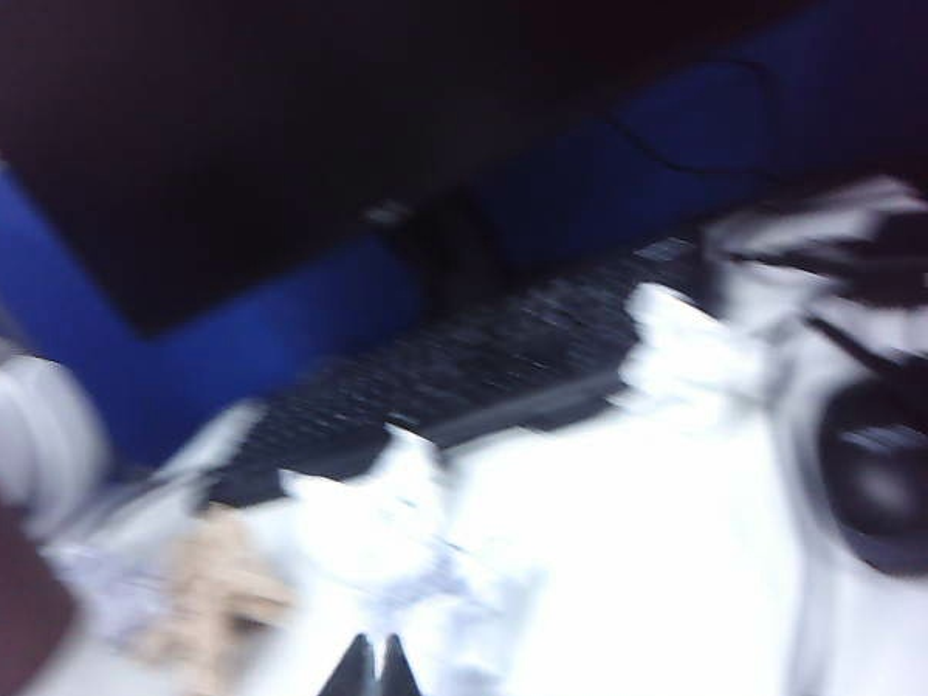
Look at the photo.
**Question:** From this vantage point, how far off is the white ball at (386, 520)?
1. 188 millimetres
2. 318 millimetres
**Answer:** 2. 318 millimetres

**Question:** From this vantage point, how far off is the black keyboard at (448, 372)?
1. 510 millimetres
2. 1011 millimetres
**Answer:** 1. 510 millimetres

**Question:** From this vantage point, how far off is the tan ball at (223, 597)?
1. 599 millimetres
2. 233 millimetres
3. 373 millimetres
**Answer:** 3. 373 millimetres

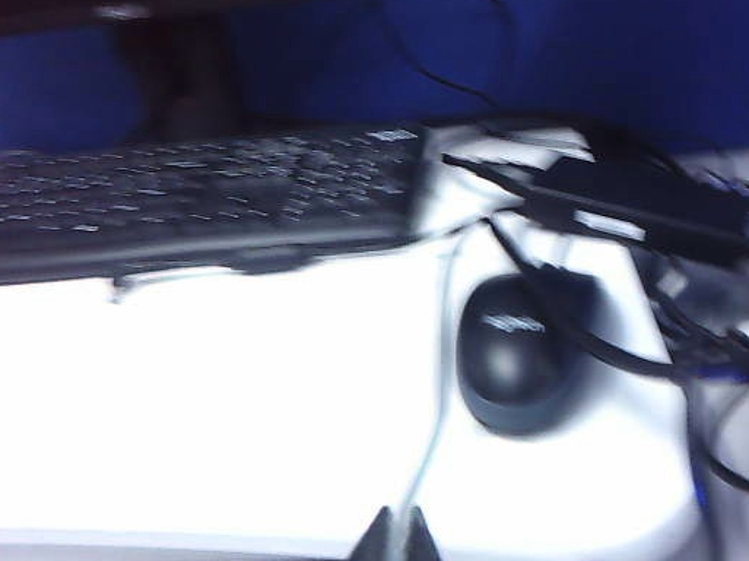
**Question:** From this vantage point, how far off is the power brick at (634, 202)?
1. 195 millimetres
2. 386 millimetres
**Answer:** 2. 386 millimetres

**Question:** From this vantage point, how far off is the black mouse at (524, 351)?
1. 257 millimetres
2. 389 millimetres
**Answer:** 1. 257 millimetres

